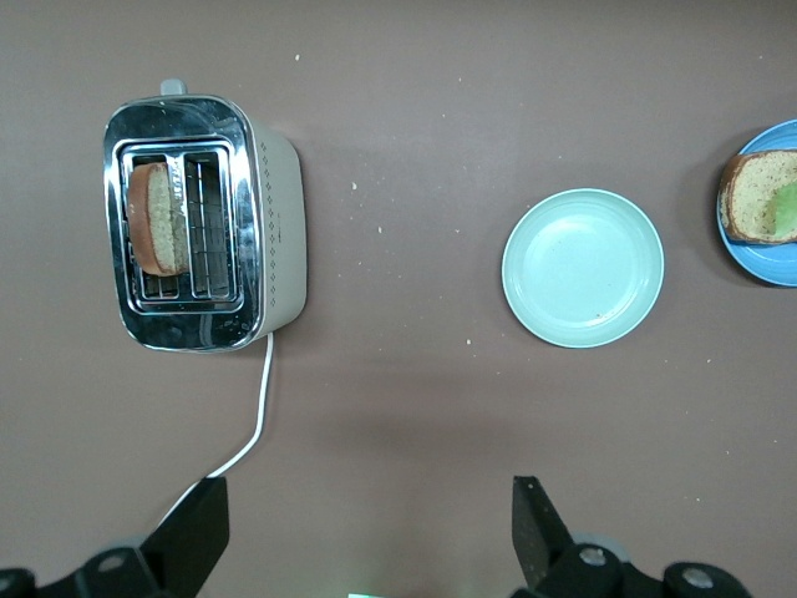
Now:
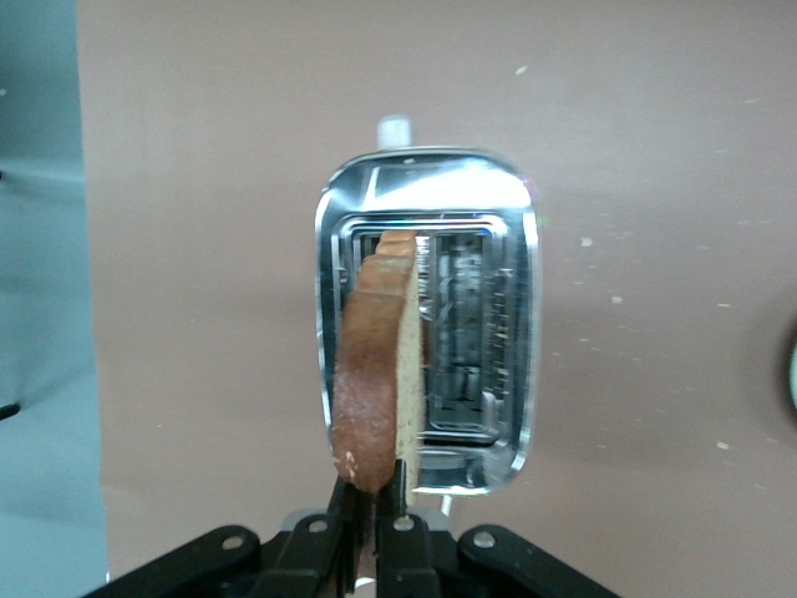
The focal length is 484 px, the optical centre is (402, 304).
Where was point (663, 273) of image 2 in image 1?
[412, 208]
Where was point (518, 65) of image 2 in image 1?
[295, 53]
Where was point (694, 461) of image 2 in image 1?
[450, 356]
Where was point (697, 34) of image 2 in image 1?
[419, 32]
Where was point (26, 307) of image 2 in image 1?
out of view
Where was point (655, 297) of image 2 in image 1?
[409, 226]
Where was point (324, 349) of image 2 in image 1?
[112, 243]
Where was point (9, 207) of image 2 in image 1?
out of view
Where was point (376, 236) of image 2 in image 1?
[144, 157]
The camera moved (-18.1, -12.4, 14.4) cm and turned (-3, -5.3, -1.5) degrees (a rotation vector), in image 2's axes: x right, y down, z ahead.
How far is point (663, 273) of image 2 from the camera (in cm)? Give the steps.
In image 1: (412, 208)
Lens distortion: small
With the camera's turn undone = (412, 208) rotated by (3, 5.3, 1.5) degrees = (460, 182)
Disparity in x = 460 - 663 = -203 px
Pixels from centre = 460 - 402 = 58 px
Depth = (focal length * move right - pixels from centre * move ahead) / disparity = (484 * (-18.1) - 58 * 14.4) / (-203) = (-8760.4 - 835.2) / (-203) = -9595.6 / (-203) = 47.3 cm
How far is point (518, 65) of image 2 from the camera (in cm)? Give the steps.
In image 1: (295, 53)
Lens distortion: small
With the camera's turn undone = (295, 53) rotated by (3, 5.3, 1.5) degrees = (346, 22)
Disparity in x = 346 - 518 = -172 px
Pixels from centre = 346 - 402 = -56 px
Depth = (focal length * move right - pixels from centre * move ahead) / disparity = (484 * (-18.1) - (-56) * 14.4) / (-172) = (-8760.4 - (-806.4)) / (-172) = -7954 / (-172) = 46.2 cm
